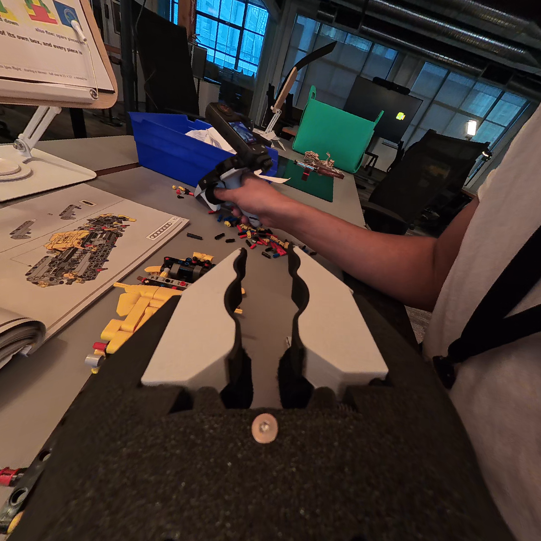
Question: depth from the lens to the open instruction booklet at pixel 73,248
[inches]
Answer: 10.8 inches

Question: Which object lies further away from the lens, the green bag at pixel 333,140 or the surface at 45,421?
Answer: The green bag at pixel 333,140

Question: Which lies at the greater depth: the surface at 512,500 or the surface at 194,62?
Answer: The surface at 194,62

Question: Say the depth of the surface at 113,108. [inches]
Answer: 126.8 inches

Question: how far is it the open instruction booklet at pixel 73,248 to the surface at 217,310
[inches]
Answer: 11.5 inches

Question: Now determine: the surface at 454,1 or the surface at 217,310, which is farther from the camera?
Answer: The surface at 454,1

